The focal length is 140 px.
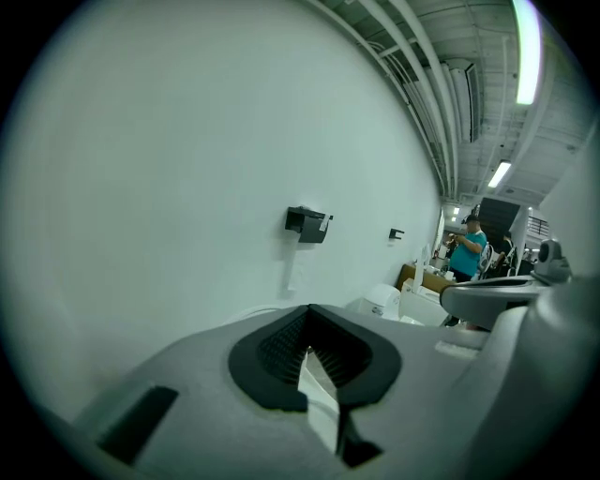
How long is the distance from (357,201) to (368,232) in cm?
28.7

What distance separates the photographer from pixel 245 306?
0.592m

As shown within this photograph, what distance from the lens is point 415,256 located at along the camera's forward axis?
2.157 metres

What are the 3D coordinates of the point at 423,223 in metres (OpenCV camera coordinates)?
(2.132, -0.279, 2.051)

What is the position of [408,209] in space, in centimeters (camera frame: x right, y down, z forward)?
(125.6, -35.5, 143.7)

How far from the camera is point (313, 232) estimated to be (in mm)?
583

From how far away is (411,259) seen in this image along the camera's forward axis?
78.43 inches

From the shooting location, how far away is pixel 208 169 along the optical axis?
40.4 centimetres

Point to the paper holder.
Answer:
[307,225]

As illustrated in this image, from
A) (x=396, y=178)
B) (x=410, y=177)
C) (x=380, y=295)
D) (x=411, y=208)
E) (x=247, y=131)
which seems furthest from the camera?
(x=411, y=208)

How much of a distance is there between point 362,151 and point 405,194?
0.905 metres

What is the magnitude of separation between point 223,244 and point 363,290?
118.0 cm

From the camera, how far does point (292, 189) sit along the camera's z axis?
1.964 feet

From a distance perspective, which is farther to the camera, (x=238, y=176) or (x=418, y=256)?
(x=418, y=256)

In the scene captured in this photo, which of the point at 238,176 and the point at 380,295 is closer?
the point at 238,176

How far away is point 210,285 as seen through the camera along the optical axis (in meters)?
0.491

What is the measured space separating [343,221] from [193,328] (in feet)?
3.115

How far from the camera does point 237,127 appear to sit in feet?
1.355
